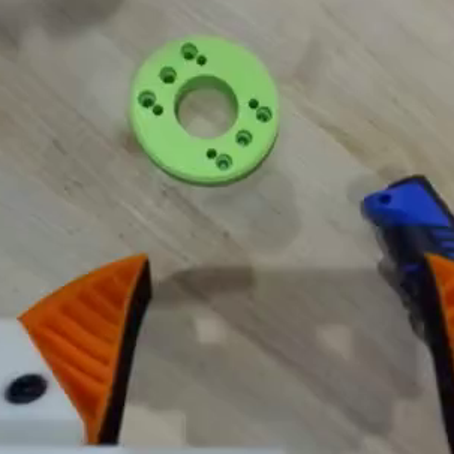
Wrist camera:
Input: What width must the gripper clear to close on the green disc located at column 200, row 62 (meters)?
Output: 0.086 meters
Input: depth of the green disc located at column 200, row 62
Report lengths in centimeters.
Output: 33.0 centimeters
